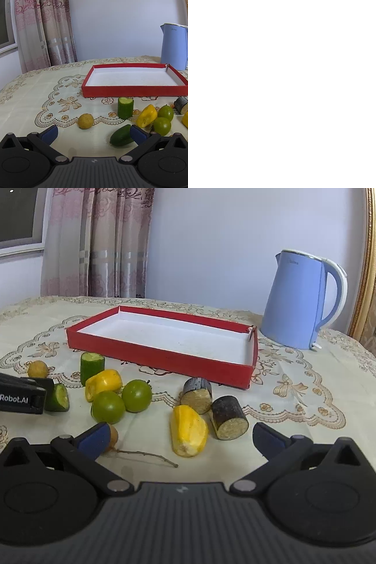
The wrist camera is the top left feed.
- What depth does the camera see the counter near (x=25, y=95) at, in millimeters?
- 368mm
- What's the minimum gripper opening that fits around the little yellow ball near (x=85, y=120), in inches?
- 1.2in
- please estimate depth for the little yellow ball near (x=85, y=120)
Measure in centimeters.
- 20.1cm
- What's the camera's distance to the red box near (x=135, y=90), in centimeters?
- 26.4cm
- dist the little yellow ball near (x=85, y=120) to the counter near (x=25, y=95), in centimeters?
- 30.4cm
